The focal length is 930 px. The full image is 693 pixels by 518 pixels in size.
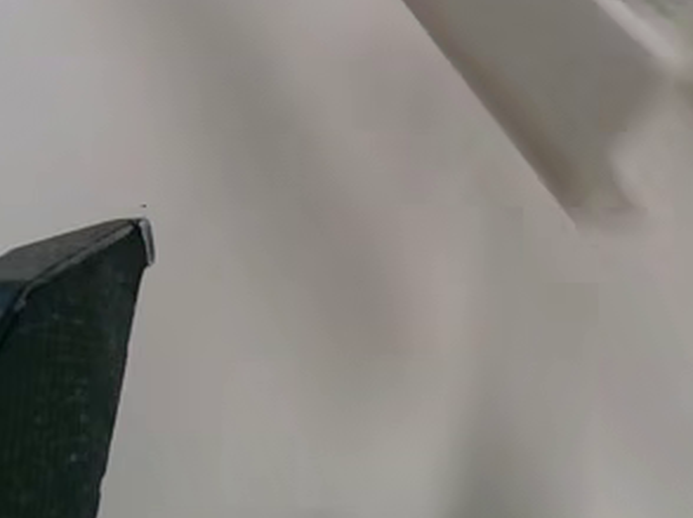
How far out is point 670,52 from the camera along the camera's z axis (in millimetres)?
111

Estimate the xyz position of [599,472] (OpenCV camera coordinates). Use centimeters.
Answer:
(4.7, 3.9, 17.2)

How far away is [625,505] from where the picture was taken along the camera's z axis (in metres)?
0.17

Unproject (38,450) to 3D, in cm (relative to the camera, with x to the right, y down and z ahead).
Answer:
(-2.4, 1.5, 7.8)

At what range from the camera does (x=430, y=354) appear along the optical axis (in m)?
0.19

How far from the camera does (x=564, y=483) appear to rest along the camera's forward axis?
17.1 centimetres

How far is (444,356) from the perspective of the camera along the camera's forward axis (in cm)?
18.6

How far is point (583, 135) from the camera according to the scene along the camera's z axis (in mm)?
124

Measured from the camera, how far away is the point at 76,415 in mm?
86

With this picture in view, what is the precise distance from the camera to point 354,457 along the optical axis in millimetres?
168

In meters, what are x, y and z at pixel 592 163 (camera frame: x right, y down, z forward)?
(0.033, -0.013, 0.123)

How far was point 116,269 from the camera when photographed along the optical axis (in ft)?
0.31
